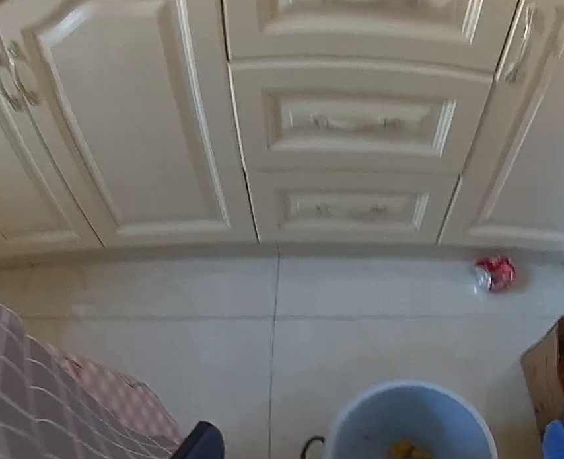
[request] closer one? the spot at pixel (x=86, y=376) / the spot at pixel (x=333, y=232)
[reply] Of the spot at pixel (x=86, y=376) and the spot at pixel (x=333, y=232), the shallower in depth is the spot at pixel (x=86, y=376).
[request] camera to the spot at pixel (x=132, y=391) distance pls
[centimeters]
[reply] The distance from the camera to the spot at pixel (x=132, y=391) is 43.7 centimetres.
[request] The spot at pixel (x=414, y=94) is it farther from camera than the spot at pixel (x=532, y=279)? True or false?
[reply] false
